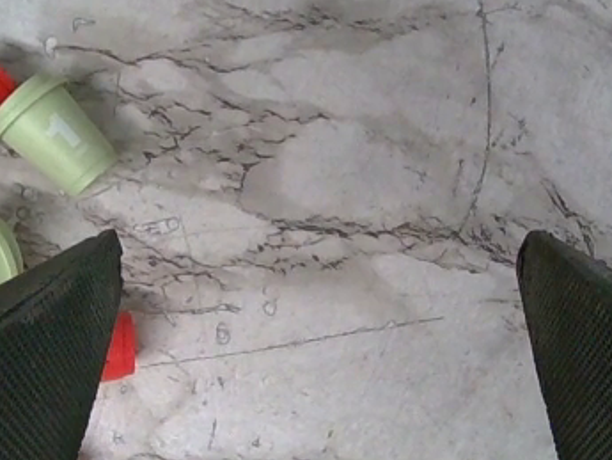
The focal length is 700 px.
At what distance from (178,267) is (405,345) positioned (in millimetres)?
102

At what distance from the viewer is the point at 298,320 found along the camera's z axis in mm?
298

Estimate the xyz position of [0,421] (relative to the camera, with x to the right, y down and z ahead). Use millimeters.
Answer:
(-41, 26, 98)

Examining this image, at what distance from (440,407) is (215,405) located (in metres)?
0.10

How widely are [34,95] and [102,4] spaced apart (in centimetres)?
6.4

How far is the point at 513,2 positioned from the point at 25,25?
22.1 cm

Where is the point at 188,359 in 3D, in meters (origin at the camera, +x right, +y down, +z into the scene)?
(-0.048, 0.052, 0.291)

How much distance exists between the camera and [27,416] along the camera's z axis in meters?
0.11

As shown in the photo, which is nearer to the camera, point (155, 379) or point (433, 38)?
point (155, 379)

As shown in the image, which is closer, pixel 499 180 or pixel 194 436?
pixel 194 436

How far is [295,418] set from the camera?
0.29 meters

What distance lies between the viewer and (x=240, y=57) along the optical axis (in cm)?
30.3

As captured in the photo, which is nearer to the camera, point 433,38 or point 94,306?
point 94,306

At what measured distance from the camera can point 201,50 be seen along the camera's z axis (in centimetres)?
30.1

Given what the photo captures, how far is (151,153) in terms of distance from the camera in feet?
0.97

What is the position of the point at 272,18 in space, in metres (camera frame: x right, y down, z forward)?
(-0.015, -0.095, 0.306)

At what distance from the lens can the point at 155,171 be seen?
0.967ft

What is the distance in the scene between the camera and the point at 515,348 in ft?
1.02

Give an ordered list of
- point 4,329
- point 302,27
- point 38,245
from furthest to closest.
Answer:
point 302,27 → point 38,245 → point 4,329

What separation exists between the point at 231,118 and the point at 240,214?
42 millimetres

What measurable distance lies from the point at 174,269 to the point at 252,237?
0.114 feet

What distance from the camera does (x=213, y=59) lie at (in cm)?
30.1

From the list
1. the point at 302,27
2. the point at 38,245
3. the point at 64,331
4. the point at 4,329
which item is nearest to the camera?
the point at 4,329
